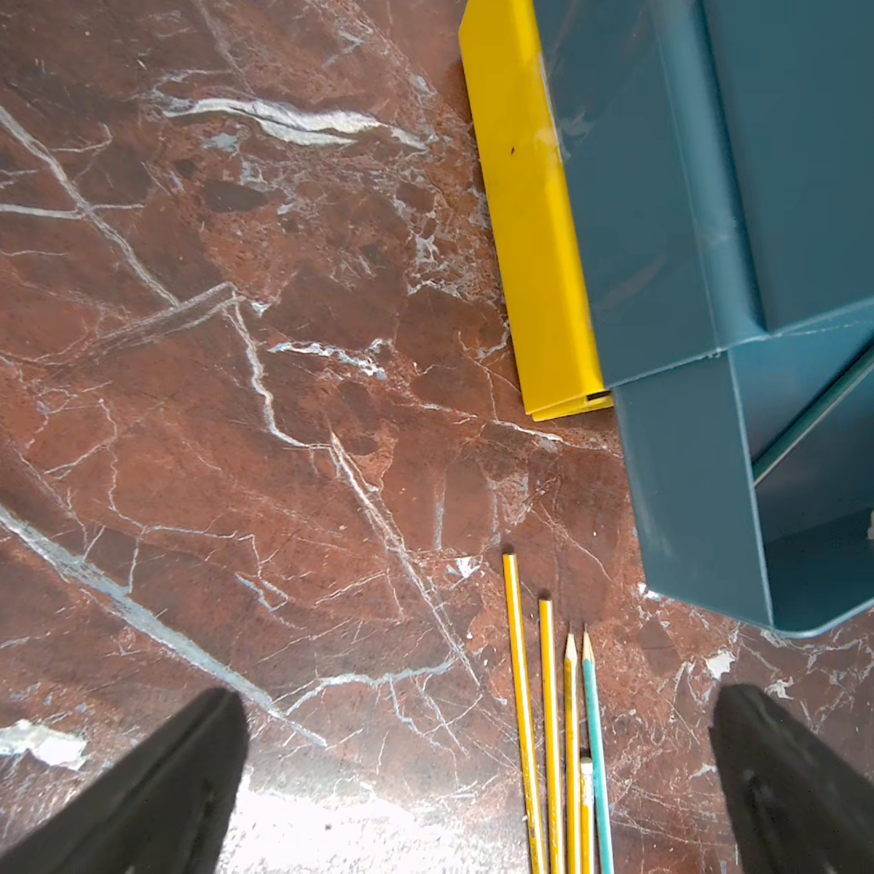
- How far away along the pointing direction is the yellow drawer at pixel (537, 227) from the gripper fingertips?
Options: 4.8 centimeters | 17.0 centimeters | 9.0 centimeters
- 17.0 centimeters
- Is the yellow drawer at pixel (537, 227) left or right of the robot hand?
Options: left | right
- right
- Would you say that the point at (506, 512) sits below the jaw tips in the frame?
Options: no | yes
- no
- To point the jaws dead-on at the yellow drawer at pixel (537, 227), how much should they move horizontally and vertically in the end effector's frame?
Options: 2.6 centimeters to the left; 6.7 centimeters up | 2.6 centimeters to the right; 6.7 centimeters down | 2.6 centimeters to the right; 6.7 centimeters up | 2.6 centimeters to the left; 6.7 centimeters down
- 2.6 centimeters to the right; 6.7 centimeters up
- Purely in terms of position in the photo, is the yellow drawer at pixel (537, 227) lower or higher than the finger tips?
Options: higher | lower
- higher
